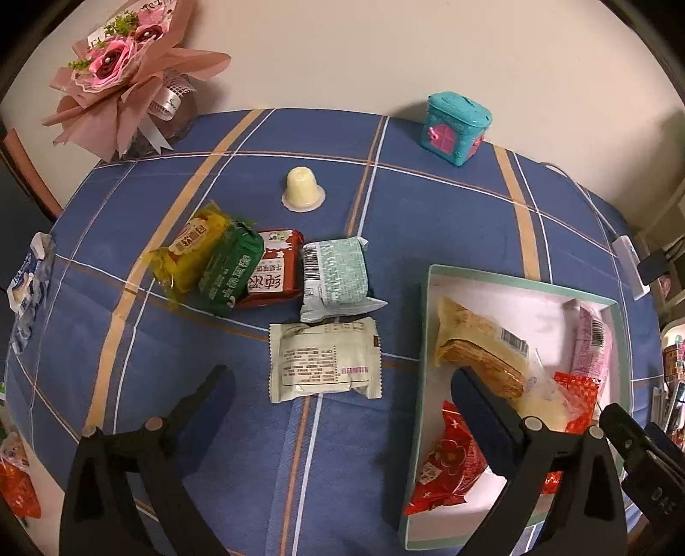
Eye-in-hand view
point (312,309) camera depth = 208 millimeters
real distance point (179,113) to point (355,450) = 557 millimeters
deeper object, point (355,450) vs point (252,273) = point (252,273)
